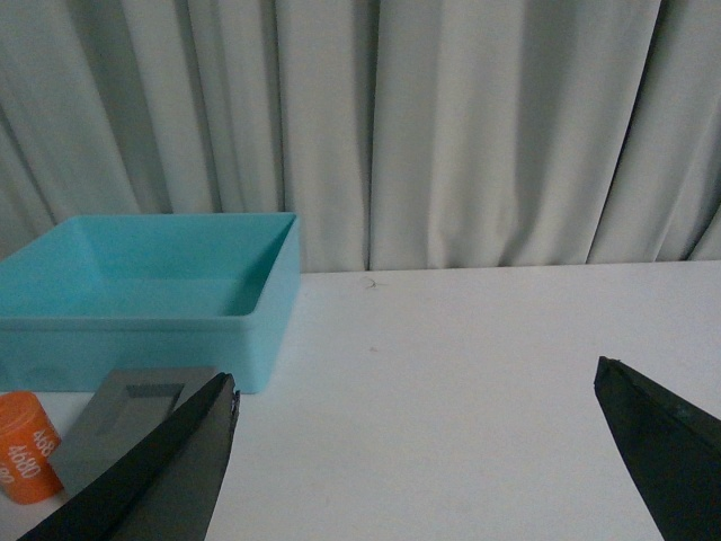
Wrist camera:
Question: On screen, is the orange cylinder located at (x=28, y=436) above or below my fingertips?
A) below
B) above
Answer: A)

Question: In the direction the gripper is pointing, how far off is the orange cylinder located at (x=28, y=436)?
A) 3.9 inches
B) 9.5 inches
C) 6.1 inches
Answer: C)

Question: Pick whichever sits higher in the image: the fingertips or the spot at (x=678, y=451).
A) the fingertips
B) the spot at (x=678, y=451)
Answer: A)

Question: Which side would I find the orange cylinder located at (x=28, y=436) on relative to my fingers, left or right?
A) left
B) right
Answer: A)

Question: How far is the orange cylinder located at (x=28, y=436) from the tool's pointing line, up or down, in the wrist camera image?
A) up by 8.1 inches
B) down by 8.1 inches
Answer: B)

